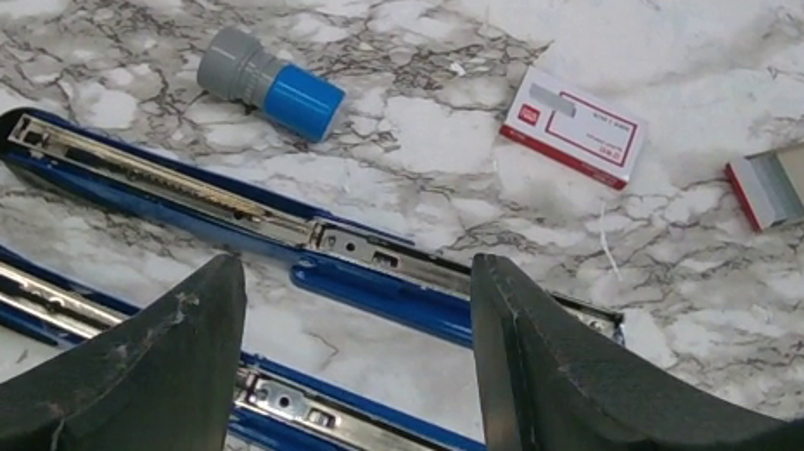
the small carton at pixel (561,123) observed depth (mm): 375
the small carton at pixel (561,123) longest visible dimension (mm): 66
